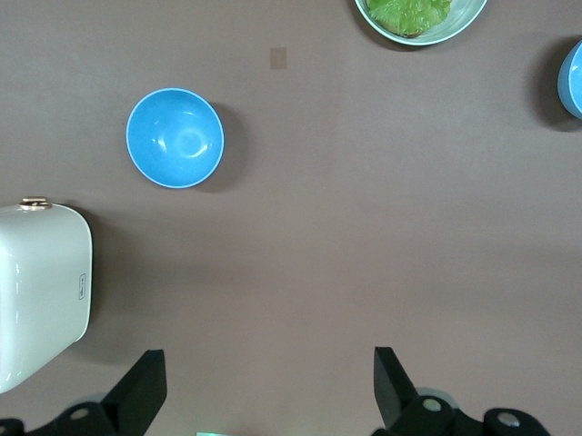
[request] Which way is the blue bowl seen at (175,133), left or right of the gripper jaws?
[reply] left
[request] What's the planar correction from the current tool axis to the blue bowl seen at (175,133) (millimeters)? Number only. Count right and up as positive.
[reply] (-167, 161)
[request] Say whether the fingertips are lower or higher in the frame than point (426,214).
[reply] lower
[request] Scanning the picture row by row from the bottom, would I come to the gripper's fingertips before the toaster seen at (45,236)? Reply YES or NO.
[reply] YES
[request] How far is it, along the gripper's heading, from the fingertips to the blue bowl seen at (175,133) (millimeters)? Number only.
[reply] 374
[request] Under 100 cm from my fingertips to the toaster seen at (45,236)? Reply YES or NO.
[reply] YES
